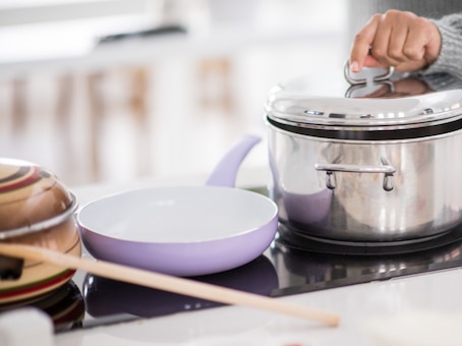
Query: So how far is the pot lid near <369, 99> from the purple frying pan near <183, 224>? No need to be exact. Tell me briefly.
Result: Roughly 0.3 m in a straight line.
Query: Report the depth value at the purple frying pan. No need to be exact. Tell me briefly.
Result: 1.5 m.
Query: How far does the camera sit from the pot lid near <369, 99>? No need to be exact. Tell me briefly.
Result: The depth is 1.5 m.
